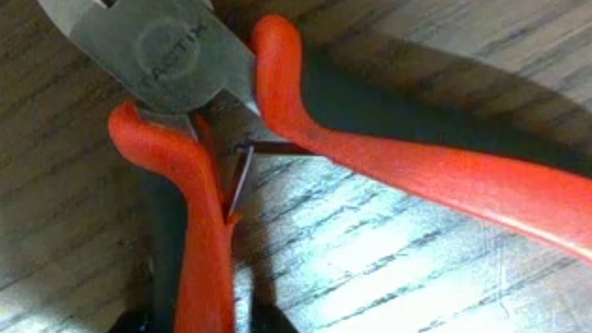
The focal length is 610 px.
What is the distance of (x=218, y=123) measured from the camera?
7.9 centimetres

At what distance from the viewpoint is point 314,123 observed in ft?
0.242

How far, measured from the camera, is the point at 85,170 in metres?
0.080

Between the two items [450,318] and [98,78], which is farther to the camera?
[450,318]

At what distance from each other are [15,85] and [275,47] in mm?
34

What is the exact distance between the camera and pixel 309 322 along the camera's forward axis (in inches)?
3.85

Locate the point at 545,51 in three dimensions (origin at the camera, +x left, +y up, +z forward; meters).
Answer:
(-0.031, 0.015, 0.082)

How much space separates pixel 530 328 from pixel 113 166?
0.070m

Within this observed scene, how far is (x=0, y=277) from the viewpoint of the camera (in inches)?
3.39

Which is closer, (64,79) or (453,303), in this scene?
(64,79)

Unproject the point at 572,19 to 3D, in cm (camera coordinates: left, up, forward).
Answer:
(-3.4, 1.8, 8.1)

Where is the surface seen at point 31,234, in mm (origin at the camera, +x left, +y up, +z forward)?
(38, -10, 83)

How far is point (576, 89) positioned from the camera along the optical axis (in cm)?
8.6

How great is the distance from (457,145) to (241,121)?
0.089ft

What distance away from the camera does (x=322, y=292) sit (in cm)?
9.5

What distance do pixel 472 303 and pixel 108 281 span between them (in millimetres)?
56

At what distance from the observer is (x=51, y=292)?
89 millimetres

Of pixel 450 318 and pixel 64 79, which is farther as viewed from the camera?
pixel 450 318

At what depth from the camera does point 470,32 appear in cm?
8.0

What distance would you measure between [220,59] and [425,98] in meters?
0.029
